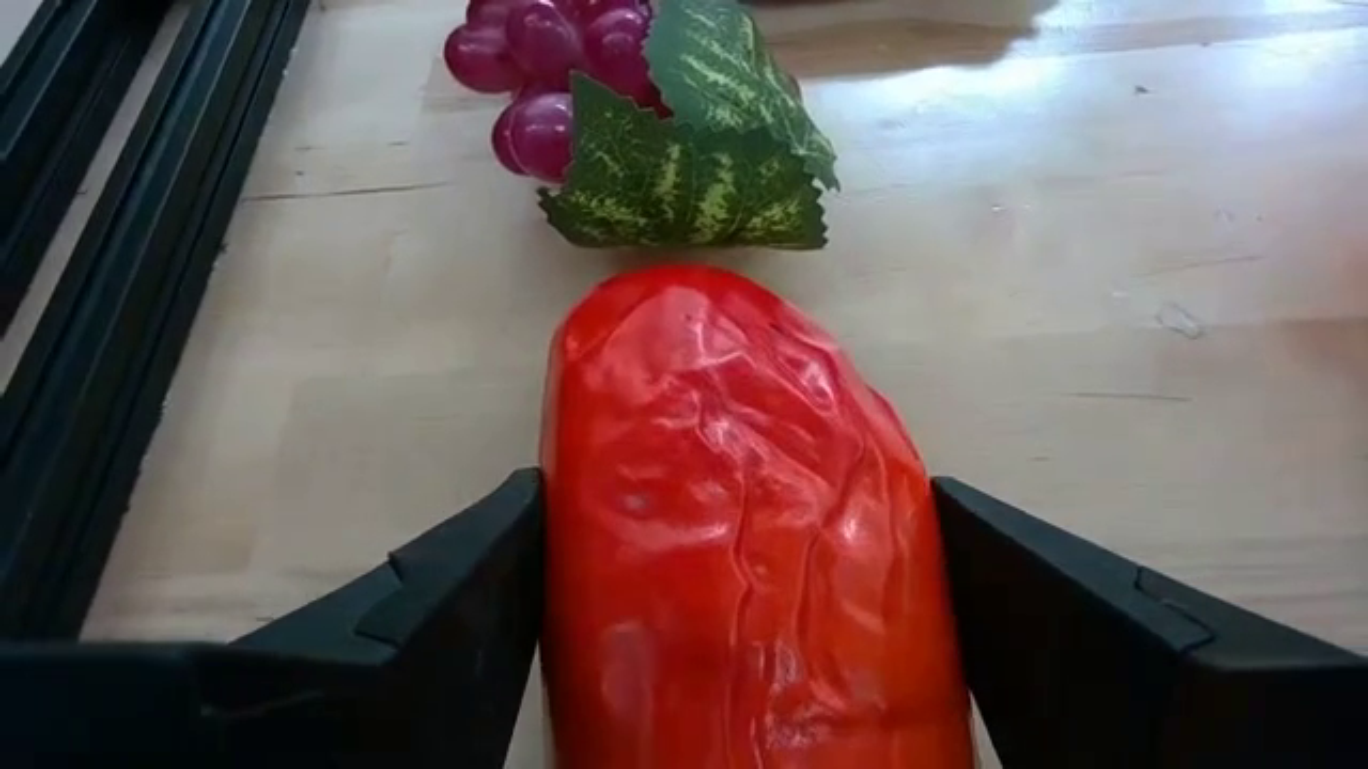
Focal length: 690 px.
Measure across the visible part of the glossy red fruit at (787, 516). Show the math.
Real span ≈ 5.1 cm
Opposite edges: (546, 519), (935, 515)
Span in the image = √((935 - 546)² + (519 - 515)²) = 389 px
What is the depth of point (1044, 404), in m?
0.145
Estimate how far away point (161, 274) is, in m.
0.169
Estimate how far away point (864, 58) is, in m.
0.190
